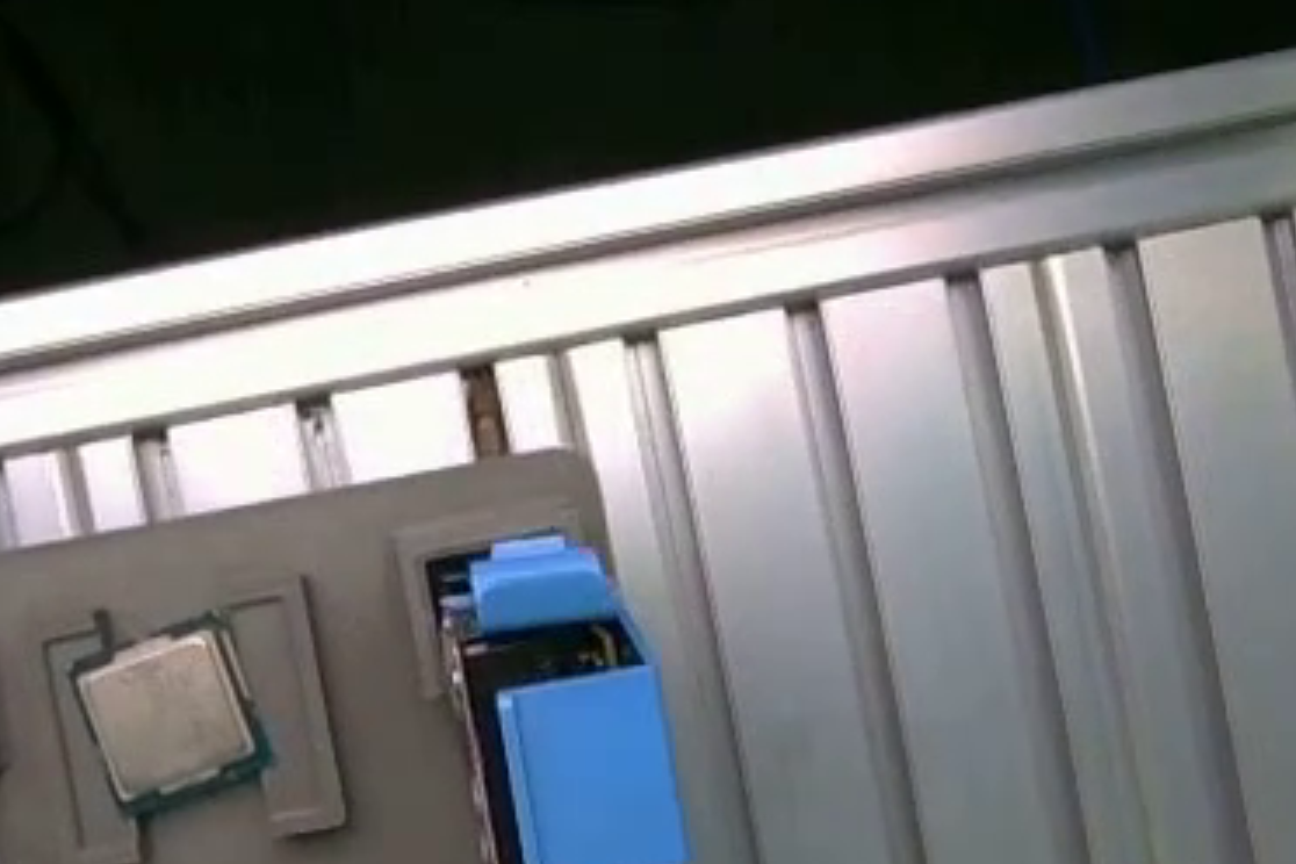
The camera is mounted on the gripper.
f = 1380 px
open gripper how much for the processor chip?
Maybe 4 centimetres.

